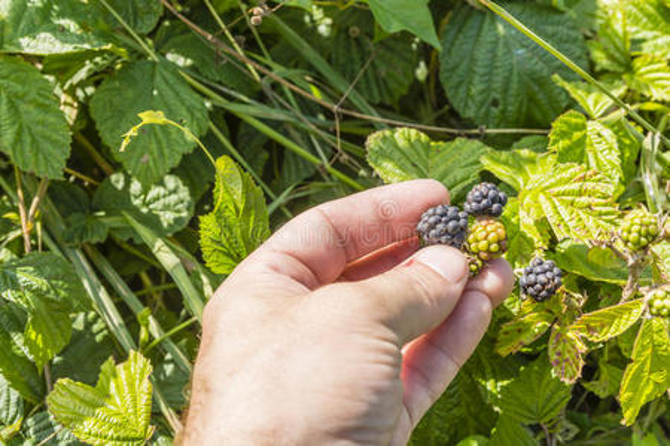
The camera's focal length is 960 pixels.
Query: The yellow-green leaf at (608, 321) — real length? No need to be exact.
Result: The longest visible dimension of the yellow-green leaf at (608, 321) is 1 inch.
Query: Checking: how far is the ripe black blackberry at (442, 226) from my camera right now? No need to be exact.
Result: In this image, the depth of the ripe black blackberry at (442, 226) is roughly 14 inches.
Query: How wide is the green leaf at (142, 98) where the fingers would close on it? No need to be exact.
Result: In reality, the green leaf at (142, 98) is 2 inches wide.
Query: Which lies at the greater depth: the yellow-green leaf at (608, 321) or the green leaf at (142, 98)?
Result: Between the yellow-green leaf at (608, 321) and the green leaf at (142, 98), the greater distance from the camera belongs to the green leaf.
